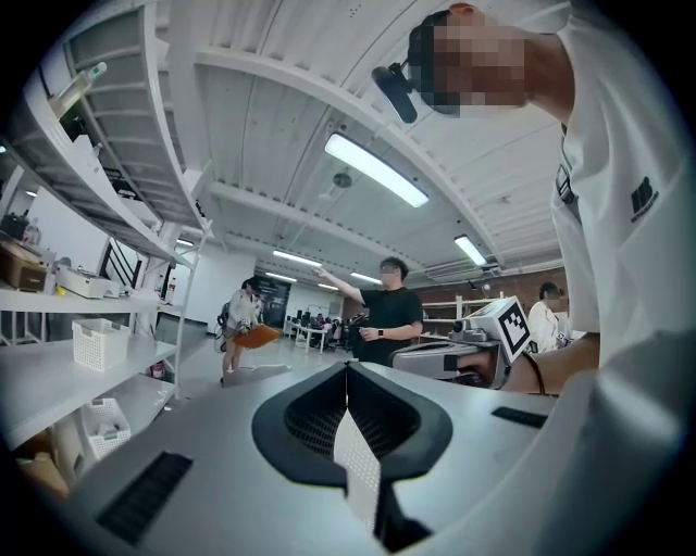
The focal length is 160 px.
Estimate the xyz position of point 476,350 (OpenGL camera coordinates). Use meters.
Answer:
(0.155, -0.083, -0.158)

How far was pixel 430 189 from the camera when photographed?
1.93 meters

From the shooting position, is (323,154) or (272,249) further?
(272,249)

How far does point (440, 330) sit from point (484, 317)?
4831mm

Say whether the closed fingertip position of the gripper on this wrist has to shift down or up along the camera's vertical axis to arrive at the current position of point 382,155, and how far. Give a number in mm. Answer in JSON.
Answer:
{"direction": "up", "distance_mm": 1493}

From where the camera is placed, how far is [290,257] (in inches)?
156.85

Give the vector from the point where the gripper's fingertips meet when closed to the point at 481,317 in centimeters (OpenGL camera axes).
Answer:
(17.3, 0.4, -7.3)

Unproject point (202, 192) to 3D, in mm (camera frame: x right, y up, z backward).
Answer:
(-2379, 1469, -2005)

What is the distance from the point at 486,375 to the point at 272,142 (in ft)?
8.08

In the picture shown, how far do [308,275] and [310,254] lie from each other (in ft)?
2.33

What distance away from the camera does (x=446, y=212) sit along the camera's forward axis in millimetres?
2290

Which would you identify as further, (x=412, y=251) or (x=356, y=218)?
(x=412, y=251)

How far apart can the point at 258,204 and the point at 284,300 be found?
3.53 metres

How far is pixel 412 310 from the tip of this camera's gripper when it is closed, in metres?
1.23

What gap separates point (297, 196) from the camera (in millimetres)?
2456

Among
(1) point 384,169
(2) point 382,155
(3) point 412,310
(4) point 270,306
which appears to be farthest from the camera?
(4) point 270,306

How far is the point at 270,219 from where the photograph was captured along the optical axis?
3188 mm

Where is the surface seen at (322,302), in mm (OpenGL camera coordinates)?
(-852, -746, -5686)

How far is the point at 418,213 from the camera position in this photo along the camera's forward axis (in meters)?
2.47

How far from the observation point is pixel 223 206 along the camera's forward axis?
275.8 centimetres

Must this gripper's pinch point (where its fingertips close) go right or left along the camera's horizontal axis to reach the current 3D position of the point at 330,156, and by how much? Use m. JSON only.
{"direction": "left", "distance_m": 0.209}

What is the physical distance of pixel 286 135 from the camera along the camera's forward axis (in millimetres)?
1417

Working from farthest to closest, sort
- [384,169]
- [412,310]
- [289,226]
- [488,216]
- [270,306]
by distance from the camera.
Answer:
[270,306] > [289,226] > [488,216] > [384,169] > [412,310]

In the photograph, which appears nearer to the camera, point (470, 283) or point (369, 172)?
point (369, 172)

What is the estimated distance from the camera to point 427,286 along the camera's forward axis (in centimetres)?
486.8

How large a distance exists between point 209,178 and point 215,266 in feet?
11.49

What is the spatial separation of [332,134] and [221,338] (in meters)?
2.74
